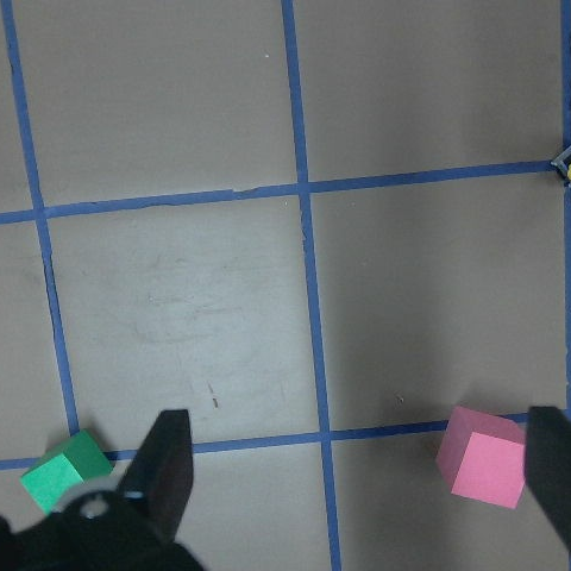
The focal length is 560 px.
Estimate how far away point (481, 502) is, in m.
0.554
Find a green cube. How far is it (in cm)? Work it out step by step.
Position in the image: (76, 460)
Edge pixels: (50, 449), (73, 484)
Size in the image = √((73 − 50)² + (484 − 449)²) = 42 px
Real size ≈ 3.9 cm
Distance from the camera = focal length × real size ÷ size in the image = 560 × 3.9 ÷ 42 = 52.0 cm
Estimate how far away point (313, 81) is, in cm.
48.8
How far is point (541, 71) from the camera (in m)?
0.490
